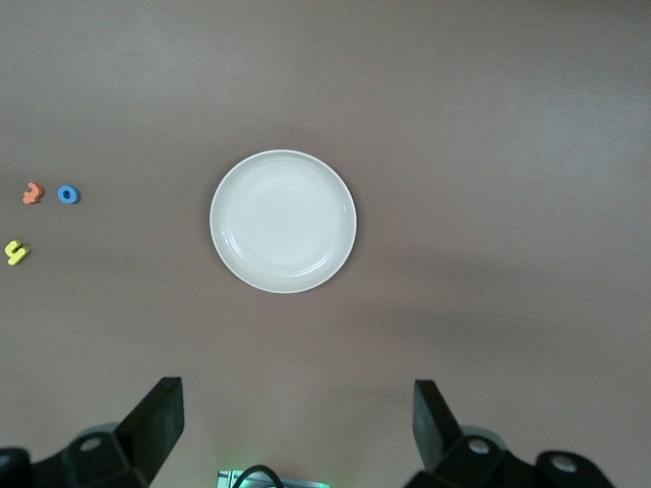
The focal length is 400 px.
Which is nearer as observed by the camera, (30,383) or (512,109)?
(512,109)

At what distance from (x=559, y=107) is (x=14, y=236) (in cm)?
78.3

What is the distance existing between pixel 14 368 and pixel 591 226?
904 millimetres

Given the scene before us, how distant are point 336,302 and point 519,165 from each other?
1.063 ft

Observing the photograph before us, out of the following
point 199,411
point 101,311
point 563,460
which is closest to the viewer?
point 563,460

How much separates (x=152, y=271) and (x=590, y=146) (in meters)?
0.646

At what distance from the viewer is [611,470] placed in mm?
667

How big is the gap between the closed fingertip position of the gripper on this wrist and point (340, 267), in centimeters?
39.3

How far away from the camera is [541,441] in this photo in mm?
652

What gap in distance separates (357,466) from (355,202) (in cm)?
45.0

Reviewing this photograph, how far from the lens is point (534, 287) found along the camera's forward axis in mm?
586

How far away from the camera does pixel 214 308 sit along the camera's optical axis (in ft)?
1.945

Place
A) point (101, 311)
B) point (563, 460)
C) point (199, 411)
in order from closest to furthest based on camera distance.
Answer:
point (563, 460) → point (101, 311) → point (199, 411)

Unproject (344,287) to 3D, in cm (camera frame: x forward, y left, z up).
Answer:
(58.5, -2.4, -6.2)

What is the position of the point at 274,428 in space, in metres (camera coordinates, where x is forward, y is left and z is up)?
(0.646, 0.089, -0.302)

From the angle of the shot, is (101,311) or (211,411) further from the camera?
(211,411)

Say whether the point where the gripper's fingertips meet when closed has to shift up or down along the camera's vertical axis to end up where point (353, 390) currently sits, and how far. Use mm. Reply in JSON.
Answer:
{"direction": "down", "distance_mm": 173}

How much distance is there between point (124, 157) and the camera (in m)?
0.536

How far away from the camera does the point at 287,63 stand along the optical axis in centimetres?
50.8

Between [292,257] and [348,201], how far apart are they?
116 millimetres

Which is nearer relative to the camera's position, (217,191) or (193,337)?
(217,191)

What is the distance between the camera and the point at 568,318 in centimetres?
59.9

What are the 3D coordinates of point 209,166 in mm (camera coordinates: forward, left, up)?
(540, 163, 109)

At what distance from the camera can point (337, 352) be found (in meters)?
0.612

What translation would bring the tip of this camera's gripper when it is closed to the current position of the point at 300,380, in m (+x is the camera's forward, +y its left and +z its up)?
(0.460, 0.033, -0.155)

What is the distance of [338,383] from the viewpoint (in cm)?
62.5

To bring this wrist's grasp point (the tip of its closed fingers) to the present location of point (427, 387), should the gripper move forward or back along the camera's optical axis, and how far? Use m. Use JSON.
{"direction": "back", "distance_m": 0.027}
